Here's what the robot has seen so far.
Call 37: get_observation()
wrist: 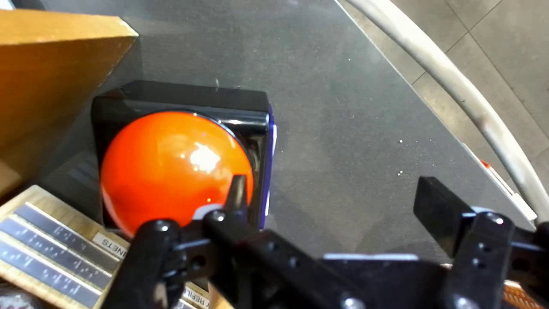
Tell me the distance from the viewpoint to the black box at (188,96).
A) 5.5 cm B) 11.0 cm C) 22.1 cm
C)
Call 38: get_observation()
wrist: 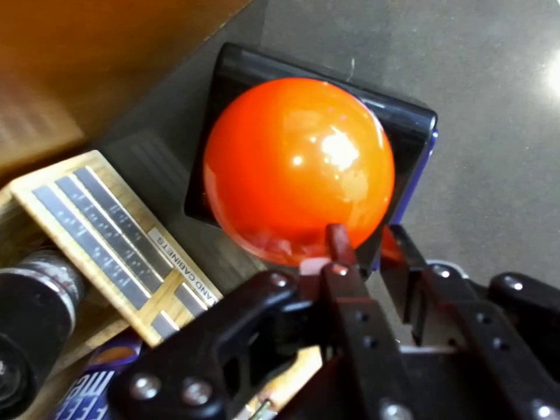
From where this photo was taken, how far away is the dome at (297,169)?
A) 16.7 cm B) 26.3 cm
A)
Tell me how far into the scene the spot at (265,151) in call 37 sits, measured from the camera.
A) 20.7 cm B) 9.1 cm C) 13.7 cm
A)
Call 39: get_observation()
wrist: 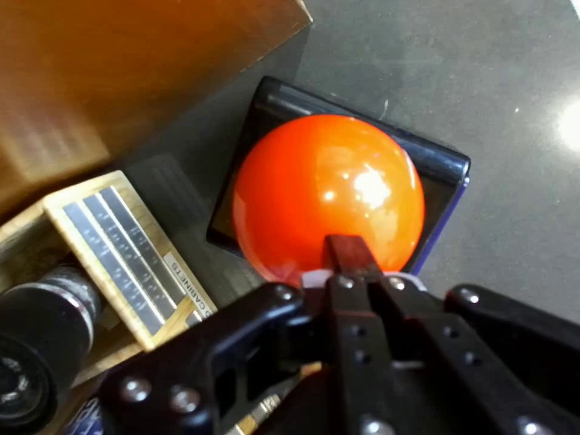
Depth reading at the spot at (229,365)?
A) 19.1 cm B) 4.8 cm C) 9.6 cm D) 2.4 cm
C)
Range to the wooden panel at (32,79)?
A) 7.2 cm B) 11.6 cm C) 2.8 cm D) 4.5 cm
B)
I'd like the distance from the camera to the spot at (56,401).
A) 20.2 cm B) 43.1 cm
A)
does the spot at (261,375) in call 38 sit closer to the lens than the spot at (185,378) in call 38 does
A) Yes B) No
B)
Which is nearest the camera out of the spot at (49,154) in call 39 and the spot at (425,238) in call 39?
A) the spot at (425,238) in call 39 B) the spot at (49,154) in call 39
B)
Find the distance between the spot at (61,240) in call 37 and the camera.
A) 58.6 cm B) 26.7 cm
B)
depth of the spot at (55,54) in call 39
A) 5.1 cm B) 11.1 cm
B)
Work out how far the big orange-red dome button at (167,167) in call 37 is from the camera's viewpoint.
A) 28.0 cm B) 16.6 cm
B)
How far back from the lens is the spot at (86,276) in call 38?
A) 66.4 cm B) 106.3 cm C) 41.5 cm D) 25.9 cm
D)
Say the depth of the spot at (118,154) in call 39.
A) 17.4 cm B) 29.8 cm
B)
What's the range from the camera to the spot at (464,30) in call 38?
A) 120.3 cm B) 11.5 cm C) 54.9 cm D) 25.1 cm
D)
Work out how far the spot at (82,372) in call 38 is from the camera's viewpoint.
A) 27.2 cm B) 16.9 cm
A)
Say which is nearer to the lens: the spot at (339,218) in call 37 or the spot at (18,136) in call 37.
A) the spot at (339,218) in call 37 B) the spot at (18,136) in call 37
B)
